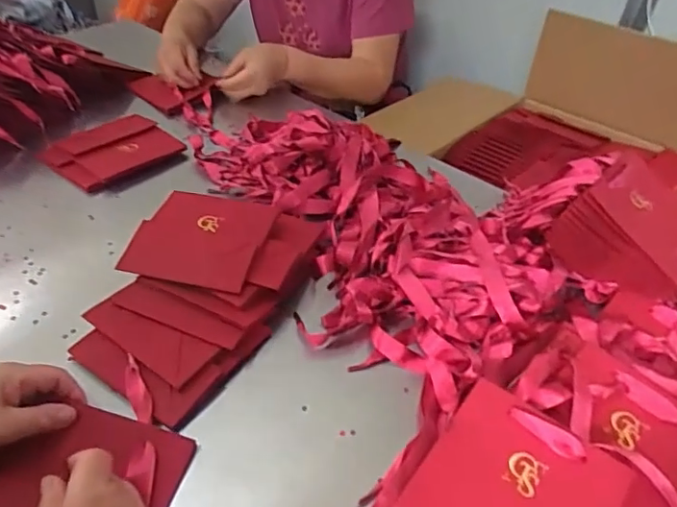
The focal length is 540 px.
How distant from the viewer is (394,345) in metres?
0.54

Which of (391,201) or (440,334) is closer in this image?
(440,334)

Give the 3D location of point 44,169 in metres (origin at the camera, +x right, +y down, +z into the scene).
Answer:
(-0.416, -0.119, 0.758)

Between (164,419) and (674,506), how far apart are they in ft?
1.38

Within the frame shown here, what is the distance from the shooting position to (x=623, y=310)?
0.59 m

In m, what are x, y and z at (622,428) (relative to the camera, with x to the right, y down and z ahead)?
(0.249, 0.154, 0.470)

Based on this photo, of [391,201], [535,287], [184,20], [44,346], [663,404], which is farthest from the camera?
[184,20]

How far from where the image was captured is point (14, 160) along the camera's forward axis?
2.551 ft

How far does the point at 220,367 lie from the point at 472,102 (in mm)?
789

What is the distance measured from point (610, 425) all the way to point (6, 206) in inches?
29.00

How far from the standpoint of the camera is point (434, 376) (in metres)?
0.52

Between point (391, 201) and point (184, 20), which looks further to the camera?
point (184, 20)

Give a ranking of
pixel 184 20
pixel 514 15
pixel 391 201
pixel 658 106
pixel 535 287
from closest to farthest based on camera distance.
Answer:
pixel 535 287
pixel 391 201
pixel 658 106
pixel 184 20
pixel 514 15

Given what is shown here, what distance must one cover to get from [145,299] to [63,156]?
34.2cm

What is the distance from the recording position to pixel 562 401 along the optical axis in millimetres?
475

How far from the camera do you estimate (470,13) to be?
1399 mm

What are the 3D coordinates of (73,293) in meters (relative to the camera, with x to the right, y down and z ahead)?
(-0.285, 0.043, 0.577)

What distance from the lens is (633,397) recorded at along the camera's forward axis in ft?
1.58

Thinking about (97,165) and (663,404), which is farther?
(97,165)

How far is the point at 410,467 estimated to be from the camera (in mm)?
451

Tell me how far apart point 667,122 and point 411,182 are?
647 millimetres

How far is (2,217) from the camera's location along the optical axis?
67.4 centimetres

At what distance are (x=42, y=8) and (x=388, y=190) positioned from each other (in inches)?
59.49
